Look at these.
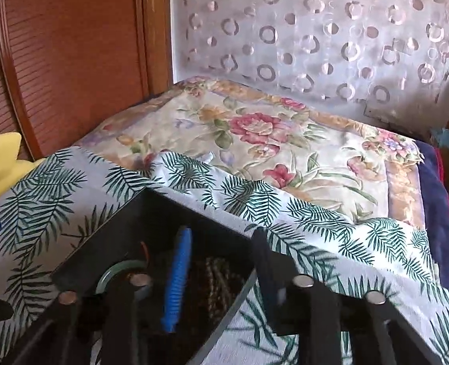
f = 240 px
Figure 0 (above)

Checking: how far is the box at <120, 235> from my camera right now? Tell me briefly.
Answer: The depth is 21.1 cm.
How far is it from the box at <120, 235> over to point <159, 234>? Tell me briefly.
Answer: I'd say 4.2 cm.
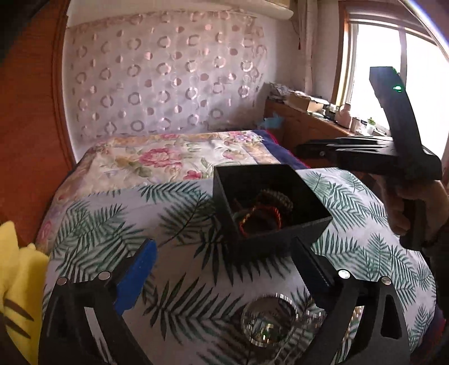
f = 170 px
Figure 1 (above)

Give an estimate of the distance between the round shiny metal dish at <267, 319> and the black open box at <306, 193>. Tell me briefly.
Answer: Somewhere around 17.7 cm.
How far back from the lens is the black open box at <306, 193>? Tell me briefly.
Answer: It's roughly 23.3 cm from the lens.
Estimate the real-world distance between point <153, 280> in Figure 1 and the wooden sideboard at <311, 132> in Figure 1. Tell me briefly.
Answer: That's roughly 171.6 cm.
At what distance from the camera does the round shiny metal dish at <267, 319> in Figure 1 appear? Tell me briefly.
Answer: Close to 13.8 cm.
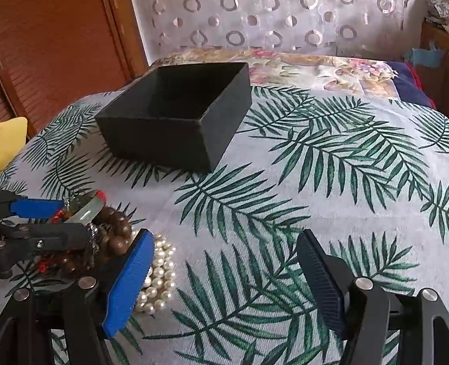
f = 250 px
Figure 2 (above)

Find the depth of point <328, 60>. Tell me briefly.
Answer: The depth is 107.9 cm.
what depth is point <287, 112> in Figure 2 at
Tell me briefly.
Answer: The depth is 27.0 cm.
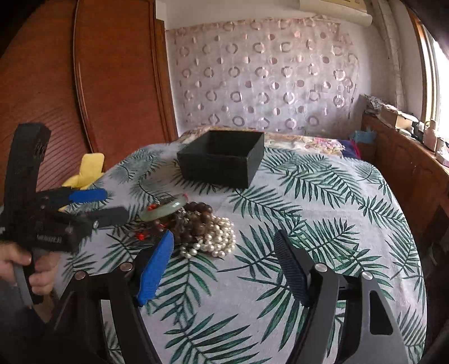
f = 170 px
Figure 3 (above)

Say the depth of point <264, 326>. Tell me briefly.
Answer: About 11.3 cm from the camera.
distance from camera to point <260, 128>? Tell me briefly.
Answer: About 205.4 cm.
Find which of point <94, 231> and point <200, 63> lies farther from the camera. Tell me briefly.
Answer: I'd go with point <200, 63>.
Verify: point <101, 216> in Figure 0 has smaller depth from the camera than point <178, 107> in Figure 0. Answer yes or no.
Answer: yes
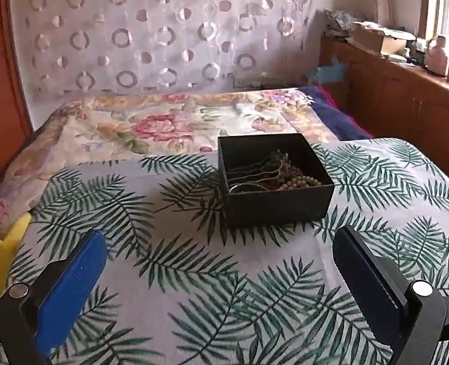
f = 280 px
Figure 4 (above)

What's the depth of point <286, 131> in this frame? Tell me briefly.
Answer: The camera is 114.7 cm from point <286, 131>.
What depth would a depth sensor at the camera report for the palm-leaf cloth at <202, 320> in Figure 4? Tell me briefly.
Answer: Maybe 24.5 cm.
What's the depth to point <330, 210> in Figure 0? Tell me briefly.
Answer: 64.7 cm, roughly.
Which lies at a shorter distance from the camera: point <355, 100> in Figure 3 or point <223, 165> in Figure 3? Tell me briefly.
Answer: Closer: point <223, 165> in Figure 3
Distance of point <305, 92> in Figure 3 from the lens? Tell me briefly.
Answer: It's roughly 161.4 cm from the lens.
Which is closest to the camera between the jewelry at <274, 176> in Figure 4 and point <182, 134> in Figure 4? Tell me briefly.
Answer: The jewelry at <274, 176> in Figure 4 is closer to the camera.
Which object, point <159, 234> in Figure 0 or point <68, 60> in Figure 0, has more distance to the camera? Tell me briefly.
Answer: That would be point <68, 60> in Figure 0.
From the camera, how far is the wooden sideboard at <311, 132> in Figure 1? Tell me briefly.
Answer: Depth: 144.8 cm.
